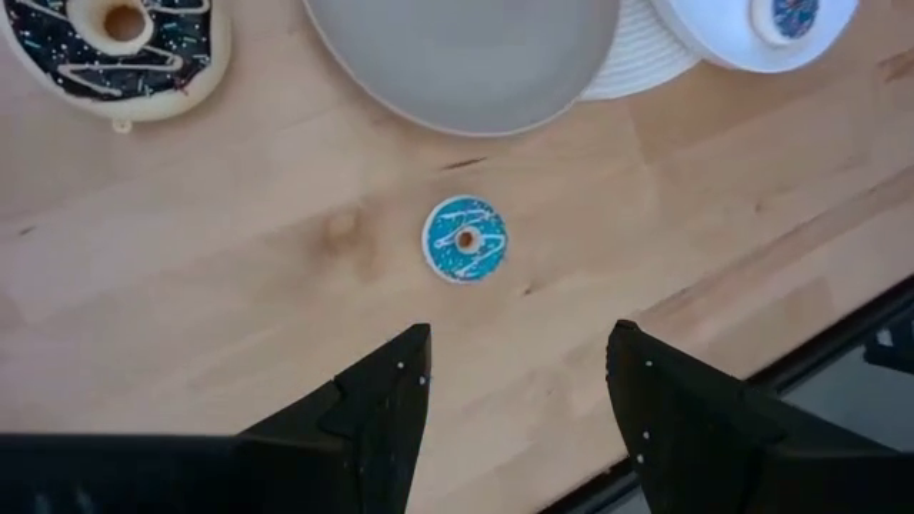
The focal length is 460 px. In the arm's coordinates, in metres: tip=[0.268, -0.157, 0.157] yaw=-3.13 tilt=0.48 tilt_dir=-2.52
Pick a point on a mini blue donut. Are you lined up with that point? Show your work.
Mini blue donut: at (464, 234)
Where the gripper would land: (366, 274)
Offset right in the picture ≈ 0.051 m
Offset up in the picture ≈ 0.021 m
Picture right, in the arm's axes = (cos(yaw), sin(yaw)) = (cos(-3.13), sin(-3.13)) = (-1.000, -0.012)
Picture up, in the arm's axes = (-sin(yaw), cos(yaw)) = (0.012, -1.000)
Move = offset right × picture right + offset up × picture up = 0.051 × (-1.000, -0.012) + 0.021 × (0.012, -1.000) = (-0.051, -0.022) m
Target = tip + move = (0.268, -0.157) + (-0.051, -0.022) = (0.217, -0.179) m
Distance to move = √((-0.051)² + (-0.022)²) = 0.056 m
Lined up (within 0.02 m)? 0.056 ≥ 0.02, so no
